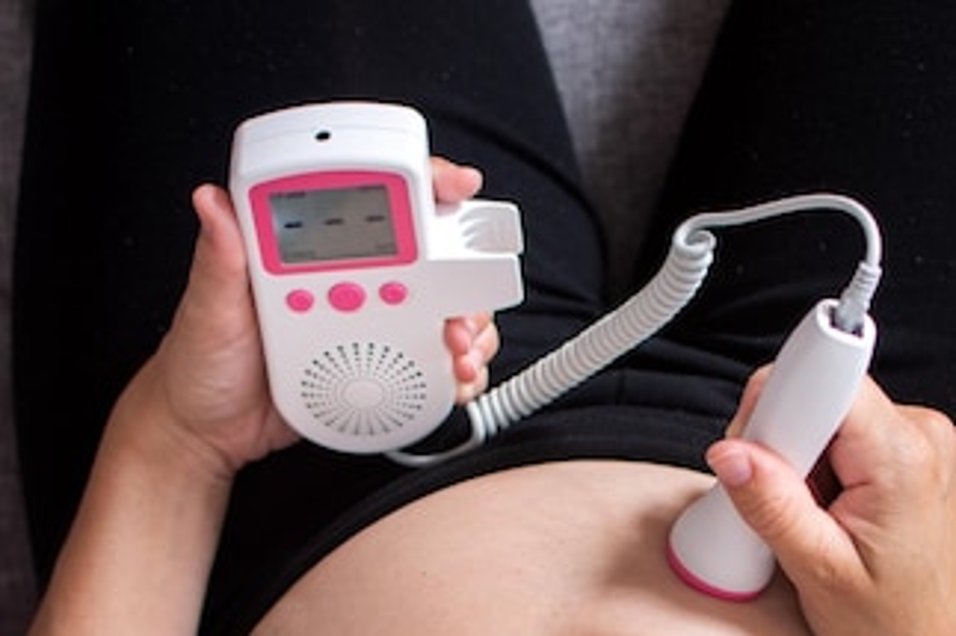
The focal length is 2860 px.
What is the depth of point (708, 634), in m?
1.030
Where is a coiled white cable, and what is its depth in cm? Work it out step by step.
Pixel: (649, 318)
Opposite edges: (389, 454), (862, 205)
Size in the image = √((862 − 389)² + (454 − 205)²) = 535 px
True size ≈ 20.0 cm
Distance = focal length × true size ÷ size in the image = 2860 × 20.0 ÷ 535 = 106.9 cm
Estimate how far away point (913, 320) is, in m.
1.141
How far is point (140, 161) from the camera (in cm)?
115.8
